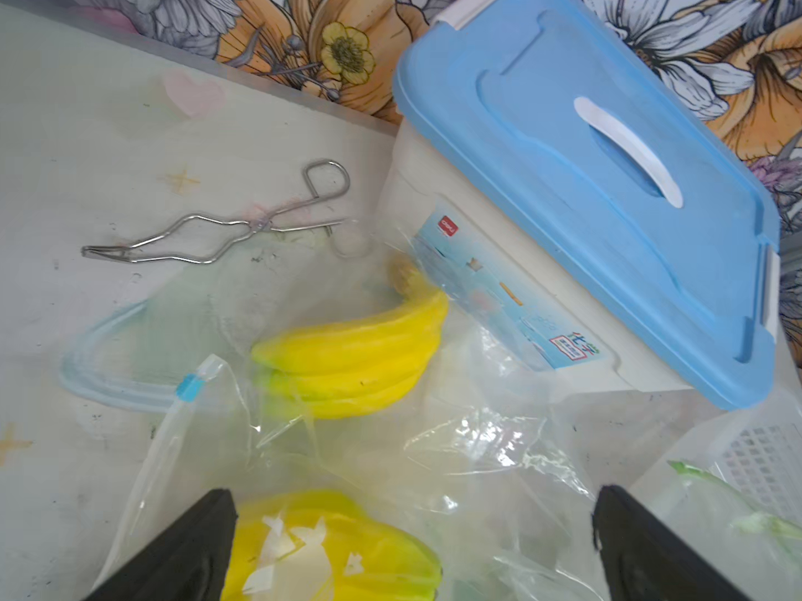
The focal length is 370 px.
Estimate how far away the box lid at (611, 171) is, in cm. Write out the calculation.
Real size ≈ 33.1 cm
Opposite edges: (443, 11), (776, 330)
Apparent size = √((776 − 443)² + (330 − 11)²) = 461 px
Depth = focal length × real size / apparent size = 370 × 33.1 / 461 = 26.6 cm
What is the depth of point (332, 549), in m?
0.214
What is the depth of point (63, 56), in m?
0.330
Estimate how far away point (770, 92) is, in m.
0.437
